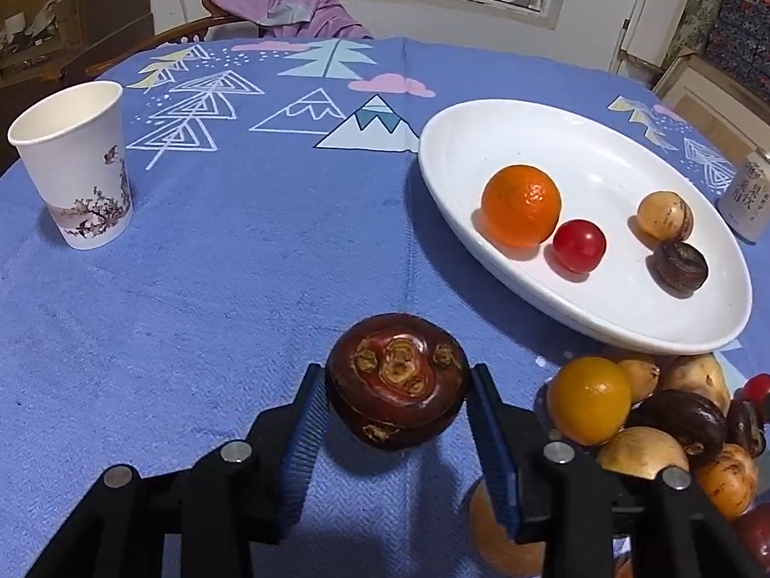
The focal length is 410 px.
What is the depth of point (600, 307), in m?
0.20
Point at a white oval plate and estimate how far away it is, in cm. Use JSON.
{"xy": [601, 173], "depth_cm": 31.3}
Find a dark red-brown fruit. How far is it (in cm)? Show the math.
Location: (396, 372)
Edges: (342, 421), (451, 336)
Span in the image = √((451 − 342)² + (421 − 336)²) = 138 px
Physical span ≈ 4.0 cm
Depth = focal length × physical span / span in the image = 410 × 4.0 / 138 = 11.9 cm
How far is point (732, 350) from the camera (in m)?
0.21
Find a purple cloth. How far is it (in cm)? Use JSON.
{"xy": [294, 6], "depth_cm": 82.7}
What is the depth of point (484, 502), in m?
0.12
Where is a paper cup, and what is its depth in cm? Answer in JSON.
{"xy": [66, 140], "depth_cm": 14.1}
